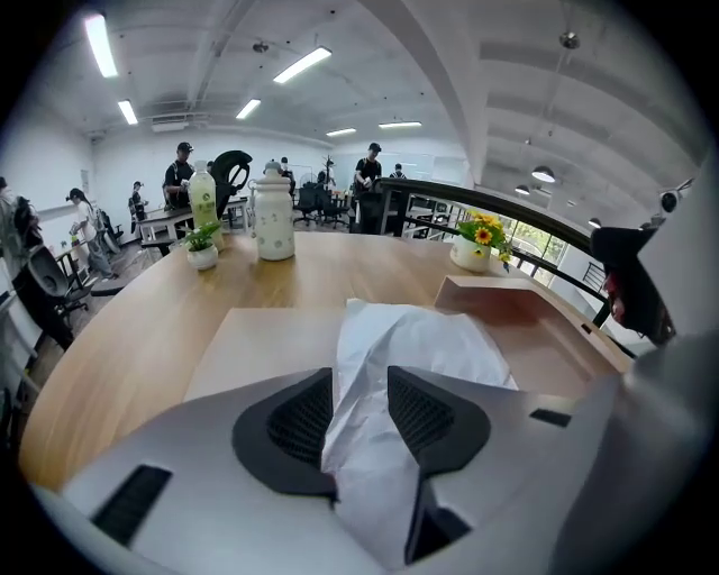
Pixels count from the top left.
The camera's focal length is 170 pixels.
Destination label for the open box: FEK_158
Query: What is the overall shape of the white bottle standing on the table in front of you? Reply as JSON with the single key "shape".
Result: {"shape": "cylindrical"}
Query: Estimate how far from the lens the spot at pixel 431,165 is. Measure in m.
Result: 4.131 m
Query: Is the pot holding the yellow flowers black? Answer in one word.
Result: No
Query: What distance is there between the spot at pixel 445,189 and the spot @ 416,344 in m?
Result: 0.947 m
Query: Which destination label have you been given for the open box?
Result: The destination label for the open box is FEK_158.
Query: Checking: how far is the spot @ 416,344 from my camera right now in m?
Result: 0.174 m
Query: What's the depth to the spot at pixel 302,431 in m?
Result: 0.064 m
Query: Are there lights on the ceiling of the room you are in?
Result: Yes, there are several lights on the ceiling.
